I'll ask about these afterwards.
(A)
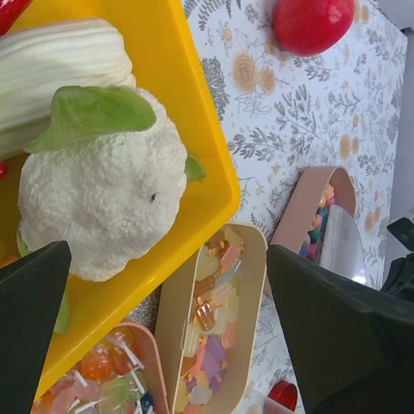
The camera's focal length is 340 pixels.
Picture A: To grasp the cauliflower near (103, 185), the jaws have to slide left.
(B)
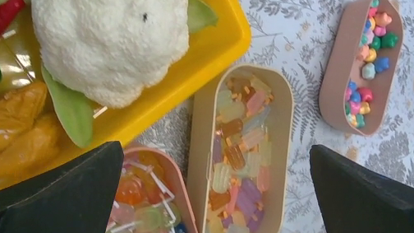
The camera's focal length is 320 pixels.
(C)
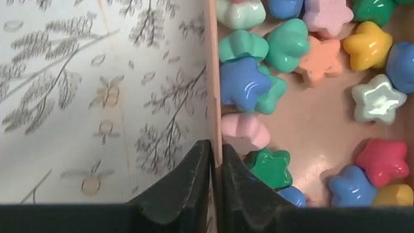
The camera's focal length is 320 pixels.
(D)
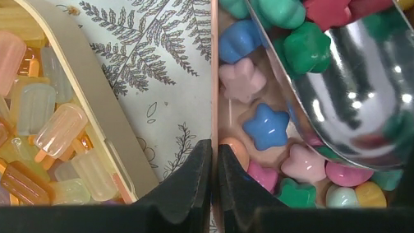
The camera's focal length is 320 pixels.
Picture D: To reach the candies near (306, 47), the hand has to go right.
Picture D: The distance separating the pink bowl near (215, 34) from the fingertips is 0.052 m.
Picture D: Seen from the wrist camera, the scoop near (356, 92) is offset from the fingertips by 0.061 m to the right.
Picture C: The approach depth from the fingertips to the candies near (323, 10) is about 0.041 m.
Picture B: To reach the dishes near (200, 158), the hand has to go left.
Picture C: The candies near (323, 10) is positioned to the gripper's right.
